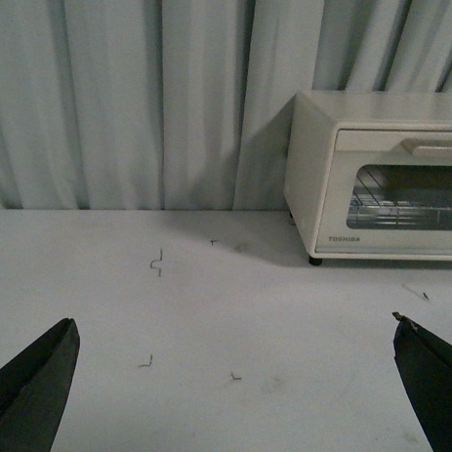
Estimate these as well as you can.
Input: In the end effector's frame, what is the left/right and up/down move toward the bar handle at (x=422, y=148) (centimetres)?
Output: right by 24, then down by 5
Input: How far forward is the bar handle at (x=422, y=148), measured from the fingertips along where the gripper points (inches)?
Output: 13
